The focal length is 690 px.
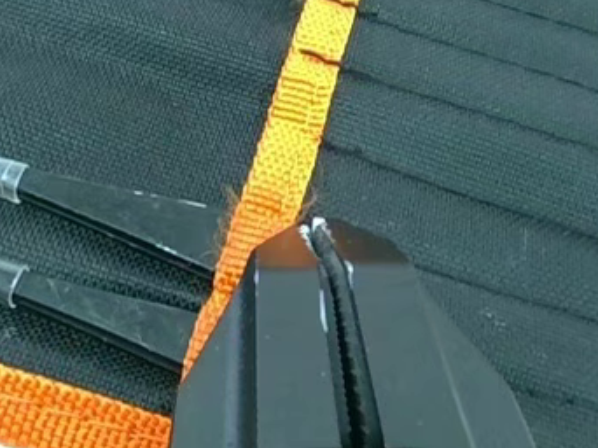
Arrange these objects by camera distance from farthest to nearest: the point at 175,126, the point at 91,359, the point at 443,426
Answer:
1. the point at 175,126
2. the point at 91,359
3. the point at 443,426

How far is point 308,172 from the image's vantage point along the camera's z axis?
0.122 meters

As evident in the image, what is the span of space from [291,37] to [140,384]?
74 mm

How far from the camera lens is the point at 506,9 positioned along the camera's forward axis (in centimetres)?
15.1

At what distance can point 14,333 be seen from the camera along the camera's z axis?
0.338ft

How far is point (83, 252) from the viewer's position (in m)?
0.110

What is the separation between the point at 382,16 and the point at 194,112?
0.151ft

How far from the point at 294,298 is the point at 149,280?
43mm

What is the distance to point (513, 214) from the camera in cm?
12.6

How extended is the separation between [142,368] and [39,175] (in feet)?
0.119

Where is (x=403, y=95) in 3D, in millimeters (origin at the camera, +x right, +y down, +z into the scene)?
(20, -25, 134)

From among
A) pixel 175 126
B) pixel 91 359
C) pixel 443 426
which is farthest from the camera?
pixel 175 126

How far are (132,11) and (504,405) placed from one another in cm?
10.4

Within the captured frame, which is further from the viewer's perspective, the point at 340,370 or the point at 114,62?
the point at 114,62

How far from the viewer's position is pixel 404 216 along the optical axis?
122mm

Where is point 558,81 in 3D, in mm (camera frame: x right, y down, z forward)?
(53, -29, 143)

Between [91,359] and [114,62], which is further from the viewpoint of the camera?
[114,62]

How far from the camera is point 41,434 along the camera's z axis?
3.83 inches

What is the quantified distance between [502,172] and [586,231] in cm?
1.8

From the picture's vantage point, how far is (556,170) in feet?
0.431

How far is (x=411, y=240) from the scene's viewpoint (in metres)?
0.120

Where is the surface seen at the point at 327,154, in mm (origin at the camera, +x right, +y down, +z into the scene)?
(5, -12, 124)

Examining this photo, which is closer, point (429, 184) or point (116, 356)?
point (116, 356)
